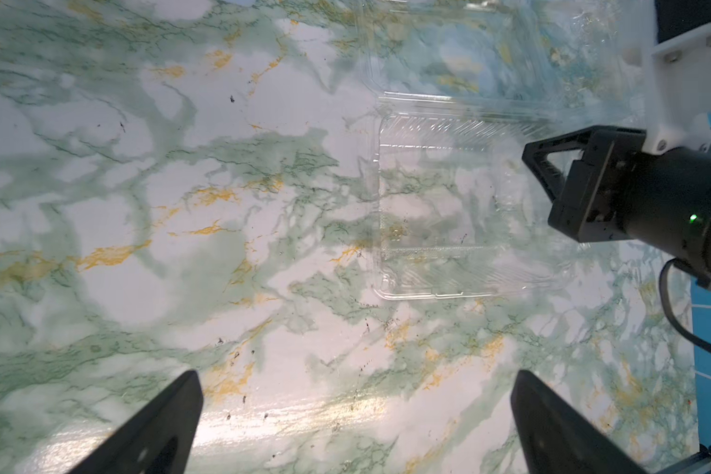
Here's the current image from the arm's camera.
Compared with the fingertips, the tray at (446,215) sits off to the side by 10 cm to the right.
In the pointing direction, the distance still to close between the jaws and the tray at (446,215) is 22 cm.
